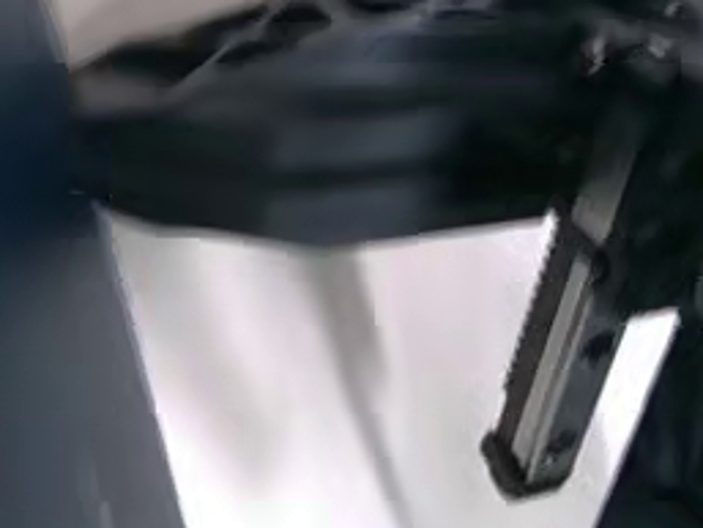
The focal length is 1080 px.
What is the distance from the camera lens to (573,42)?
5.33 inches

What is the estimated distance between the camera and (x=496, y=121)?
131 mm

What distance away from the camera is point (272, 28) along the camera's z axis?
0.124 metres

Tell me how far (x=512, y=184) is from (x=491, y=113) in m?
0.012

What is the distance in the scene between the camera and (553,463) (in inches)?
6.29

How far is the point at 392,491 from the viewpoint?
23.8cm

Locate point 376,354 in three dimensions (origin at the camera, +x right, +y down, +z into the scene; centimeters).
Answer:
(0.5, 1.9, 23.3)

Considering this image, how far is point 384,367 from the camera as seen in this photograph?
0.771ft

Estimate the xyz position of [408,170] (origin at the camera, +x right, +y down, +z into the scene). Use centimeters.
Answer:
(0.6, -1.1, 12.6)

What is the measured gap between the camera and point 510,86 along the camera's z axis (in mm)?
130

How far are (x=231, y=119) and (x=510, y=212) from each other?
45 millimetres

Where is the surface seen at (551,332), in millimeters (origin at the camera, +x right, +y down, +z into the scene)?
(27, 10, 154)

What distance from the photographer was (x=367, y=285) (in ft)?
0.754

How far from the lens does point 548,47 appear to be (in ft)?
0.440
